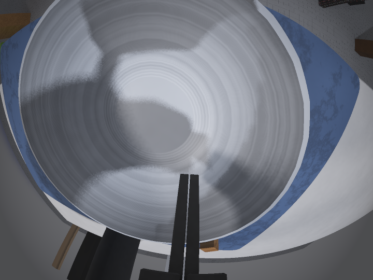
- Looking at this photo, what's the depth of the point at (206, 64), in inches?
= 3.3
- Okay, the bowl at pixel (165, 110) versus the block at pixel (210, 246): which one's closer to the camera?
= bowl
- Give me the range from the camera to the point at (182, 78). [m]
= 0.102
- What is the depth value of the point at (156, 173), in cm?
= 14.4
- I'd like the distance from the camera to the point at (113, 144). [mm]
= 135
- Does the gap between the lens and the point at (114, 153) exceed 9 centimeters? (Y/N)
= Y.
